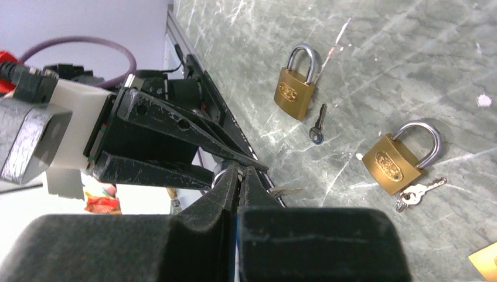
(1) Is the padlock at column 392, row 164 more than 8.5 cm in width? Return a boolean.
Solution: false
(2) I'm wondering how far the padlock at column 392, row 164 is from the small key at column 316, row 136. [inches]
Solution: My estimate is 3.5 in.
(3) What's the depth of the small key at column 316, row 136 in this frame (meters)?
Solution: Around 0.266 m.
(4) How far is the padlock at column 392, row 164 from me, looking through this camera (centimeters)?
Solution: 18.7 cm.
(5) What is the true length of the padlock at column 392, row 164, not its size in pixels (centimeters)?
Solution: Estimated 5.7 cm.
